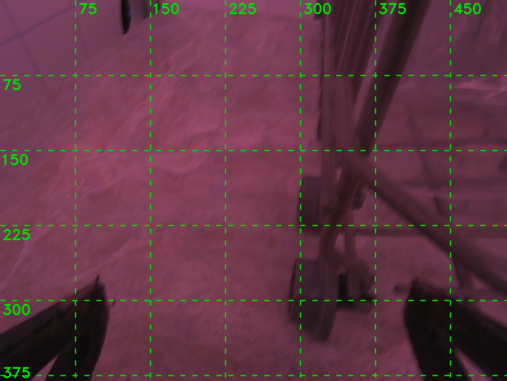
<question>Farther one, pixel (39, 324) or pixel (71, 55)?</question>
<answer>pixel (71, 55)</answer>
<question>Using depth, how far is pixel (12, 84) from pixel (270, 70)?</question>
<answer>10.0 in</answer>
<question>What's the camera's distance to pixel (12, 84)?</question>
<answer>11.8 in</answer>
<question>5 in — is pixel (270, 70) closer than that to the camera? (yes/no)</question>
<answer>no</answer>
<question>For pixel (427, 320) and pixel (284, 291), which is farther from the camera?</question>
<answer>pixel (284, 291)</answer>
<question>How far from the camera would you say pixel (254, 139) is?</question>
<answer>9.1 in</answer>
